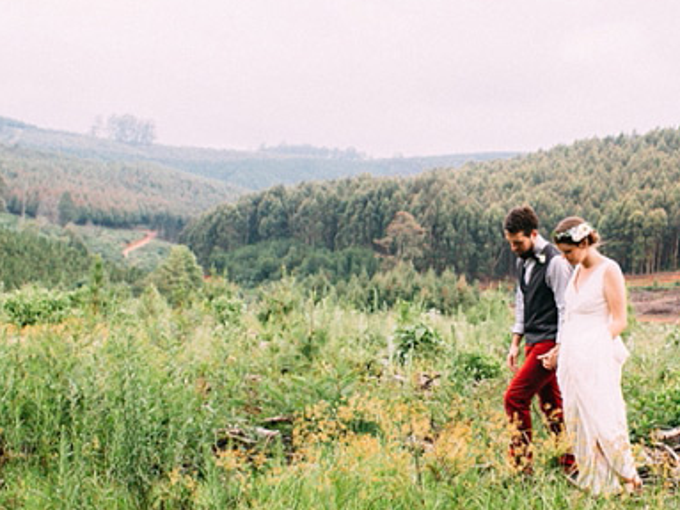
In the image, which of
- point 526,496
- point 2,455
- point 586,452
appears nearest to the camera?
point 526,496

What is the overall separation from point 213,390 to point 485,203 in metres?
68.2

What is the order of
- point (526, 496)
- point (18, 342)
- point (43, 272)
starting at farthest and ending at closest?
point (43, 272)
point (18, 342)
point (526, 496)

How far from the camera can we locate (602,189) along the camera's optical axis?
69.6m

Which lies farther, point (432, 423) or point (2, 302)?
point (2, 302)

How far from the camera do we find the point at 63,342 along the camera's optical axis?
5.94 m

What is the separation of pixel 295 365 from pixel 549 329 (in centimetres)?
282

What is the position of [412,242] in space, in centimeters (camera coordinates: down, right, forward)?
(-139, 818, 6426)

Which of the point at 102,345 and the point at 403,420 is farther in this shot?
the point at 102,345

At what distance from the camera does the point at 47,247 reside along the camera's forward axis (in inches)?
2559

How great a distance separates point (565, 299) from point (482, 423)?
1320mm

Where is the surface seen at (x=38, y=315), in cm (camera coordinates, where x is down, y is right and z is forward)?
(99, -493, 1015)

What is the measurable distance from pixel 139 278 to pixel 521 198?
44.7 meters

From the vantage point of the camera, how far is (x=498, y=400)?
5.74 metres

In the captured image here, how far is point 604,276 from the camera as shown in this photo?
420cm

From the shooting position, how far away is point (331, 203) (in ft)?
261

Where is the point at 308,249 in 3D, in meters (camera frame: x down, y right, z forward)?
(-0.73, -4.00, 77.60)

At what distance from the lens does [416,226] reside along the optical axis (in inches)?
2544

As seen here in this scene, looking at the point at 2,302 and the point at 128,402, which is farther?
the point at 2,302

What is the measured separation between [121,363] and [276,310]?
3262mm

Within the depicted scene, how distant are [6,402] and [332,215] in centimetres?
7408

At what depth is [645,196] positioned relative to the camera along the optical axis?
6099cm

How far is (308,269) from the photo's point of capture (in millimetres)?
70661
